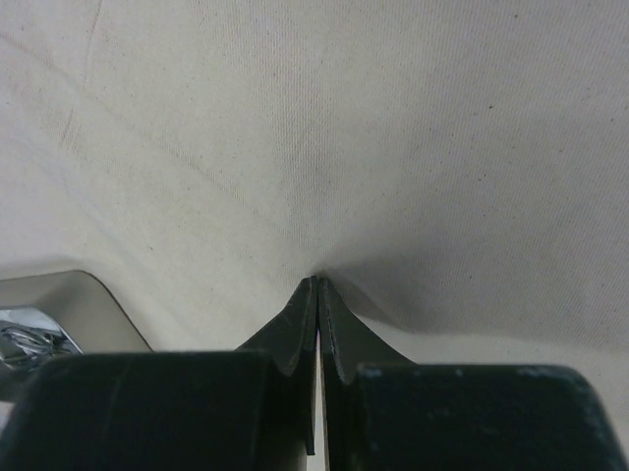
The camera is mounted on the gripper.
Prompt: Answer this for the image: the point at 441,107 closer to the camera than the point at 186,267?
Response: Yep.

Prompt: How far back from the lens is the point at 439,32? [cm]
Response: About 9.1 centimeters.

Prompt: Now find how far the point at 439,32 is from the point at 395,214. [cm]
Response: About 5.1 centimeters.

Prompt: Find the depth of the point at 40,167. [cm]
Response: About 16.4 centimeters.

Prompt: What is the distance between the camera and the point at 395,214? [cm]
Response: About 12.1 centimeters.

